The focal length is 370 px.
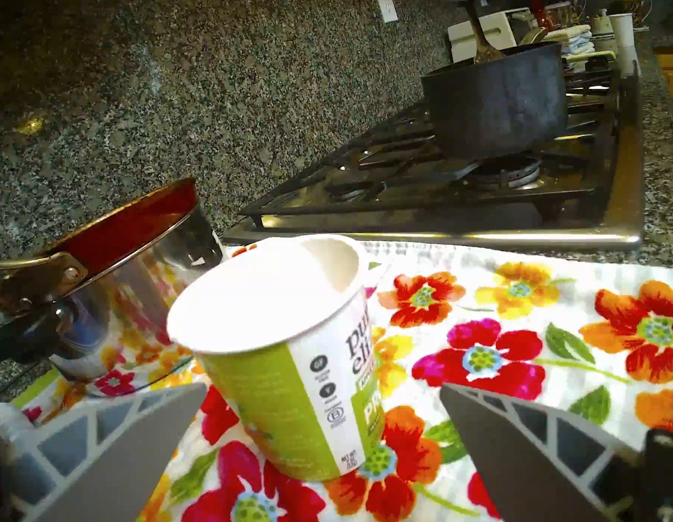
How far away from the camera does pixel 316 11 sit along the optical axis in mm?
757

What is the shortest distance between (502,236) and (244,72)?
559 millimetres

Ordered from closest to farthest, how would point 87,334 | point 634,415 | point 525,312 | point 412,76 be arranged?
1. point 634,415
2. point 525,312
3. point 87,334
4. point 412,76

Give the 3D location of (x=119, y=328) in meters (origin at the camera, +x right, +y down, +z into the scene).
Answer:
(-0.160, 0.048, 0.250)

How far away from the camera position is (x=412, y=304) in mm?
259

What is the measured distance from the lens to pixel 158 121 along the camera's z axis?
532 millimetres

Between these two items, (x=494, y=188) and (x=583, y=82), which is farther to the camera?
(x=583, y=82)

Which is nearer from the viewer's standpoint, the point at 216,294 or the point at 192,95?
the point at 216,294

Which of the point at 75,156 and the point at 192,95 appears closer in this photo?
the point at 75,156

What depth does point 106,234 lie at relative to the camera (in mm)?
225

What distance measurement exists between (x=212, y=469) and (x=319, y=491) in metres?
0.067

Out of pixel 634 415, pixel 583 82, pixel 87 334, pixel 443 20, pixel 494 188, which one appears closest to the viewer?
pixel 634 415

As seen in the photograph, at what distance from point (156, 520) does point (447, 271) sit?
24.9 cm

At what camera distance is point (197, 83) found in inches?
22.61

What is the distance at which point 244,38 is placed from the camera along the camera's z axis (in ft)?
2.076

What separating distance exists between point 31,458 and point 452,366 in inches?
7.46

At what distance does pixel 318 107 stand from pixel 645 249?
68.2 centimetres

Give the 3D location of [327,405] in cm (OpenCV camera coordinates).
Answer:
(-0.3, 5.5, 13.4)

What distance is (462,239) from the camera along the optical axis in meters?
0.307

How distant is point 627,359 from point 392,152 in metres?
0.523

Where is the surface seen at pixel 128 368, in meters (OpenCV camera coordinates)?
(-0.163, 0.083, 0.265)

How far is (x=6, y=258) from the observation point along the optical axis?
39.0cm

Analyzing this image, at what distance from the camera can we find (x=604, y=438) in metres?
0.064
